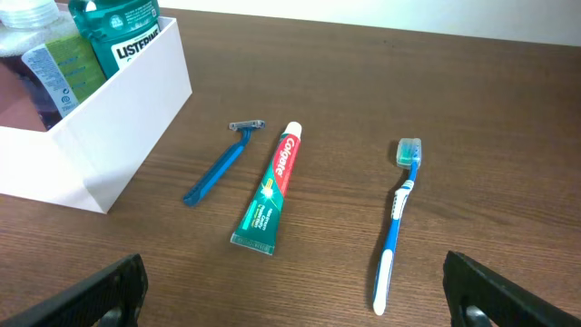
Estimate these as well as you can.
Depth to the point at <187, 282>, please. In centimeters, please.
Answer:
21.8 centimeters or so.
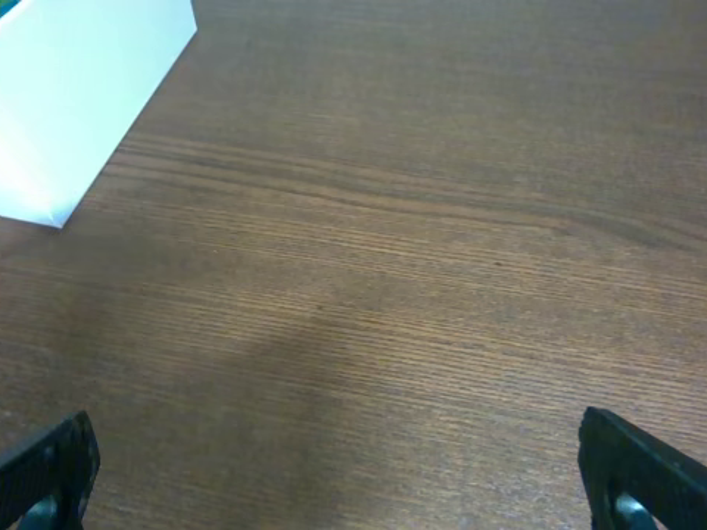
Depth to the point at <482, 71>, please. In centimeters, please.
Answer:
32.8 centimeters or so.
